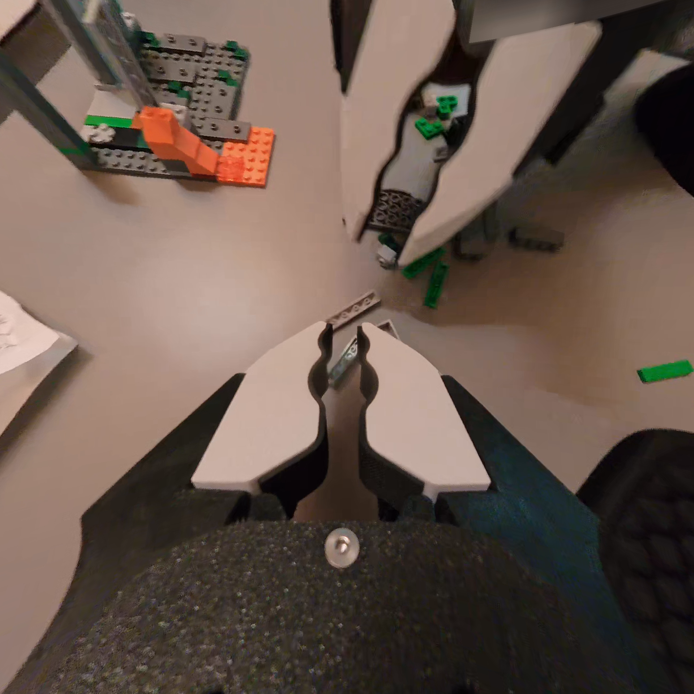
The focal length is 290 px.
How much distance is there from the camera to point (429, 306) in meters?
0.182

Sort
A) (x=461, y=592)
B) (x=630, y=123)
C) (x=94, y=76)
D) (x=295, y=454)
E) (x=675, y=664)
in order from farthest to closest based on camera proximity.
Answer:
(x=630, y=123) → (x=94, y=76) → (x=675, y=664) → (x=295, y=454) → (x=461, y=592)

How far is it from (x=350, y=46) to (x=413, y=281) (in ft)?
0.377

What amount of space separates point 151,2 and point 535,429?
1.440 feet

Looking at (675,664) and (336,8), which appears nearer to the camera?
(675,664)

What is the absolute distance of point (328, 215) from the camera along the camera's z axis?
0.199 meters

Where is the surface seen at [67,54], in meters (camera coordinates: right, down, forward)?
(-0.217, -0.227, 0.226)

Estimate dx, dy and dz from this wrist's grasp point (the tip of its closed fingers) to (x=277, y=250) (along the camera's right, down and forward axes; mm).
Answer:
(-44, -54, 47)

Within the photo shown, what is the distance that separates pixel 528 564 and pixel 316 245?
18.4cm

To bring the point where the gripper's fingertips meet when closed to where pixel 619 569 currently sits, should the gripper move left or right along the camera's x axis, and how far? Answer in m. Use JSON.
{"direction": "right", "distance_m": 0.126}

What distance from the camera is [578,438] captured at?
0.546 feet

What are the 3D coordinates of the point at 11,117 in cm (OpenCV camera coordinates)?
(-24.0, -16.4, 20.8)

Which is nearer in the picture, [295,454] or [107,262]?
[295,454]

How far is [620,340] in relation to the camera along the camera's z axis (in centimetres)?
18.3

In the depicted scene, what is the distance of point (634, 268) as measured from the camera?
0.197m

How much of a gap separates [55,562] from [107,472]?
0.141ft

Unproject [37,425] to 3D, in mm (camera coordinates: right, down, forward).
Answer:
(-167, 42, 157)

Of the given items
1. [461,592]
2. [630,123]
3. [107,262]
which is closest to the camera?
[461,592]

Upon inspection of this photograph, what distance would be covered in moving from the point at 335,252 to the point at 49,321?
17.6cm

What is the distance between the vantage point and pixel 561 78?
93mm

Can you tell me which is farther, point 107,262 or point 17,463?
point 107,262

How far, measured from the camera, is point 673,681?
0.402 feet

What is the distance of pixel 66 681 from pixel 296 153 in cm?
25.3

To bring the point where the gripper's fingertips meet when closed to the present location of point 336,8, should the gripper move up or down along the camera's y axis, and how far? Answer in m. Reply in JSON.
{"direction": "up", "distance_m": 0.274}

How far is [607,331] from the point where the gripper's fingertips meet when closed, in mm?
170

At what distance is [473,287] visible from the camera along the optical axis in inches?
7.44

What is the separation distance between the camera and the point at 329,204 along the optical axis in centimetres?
20.1
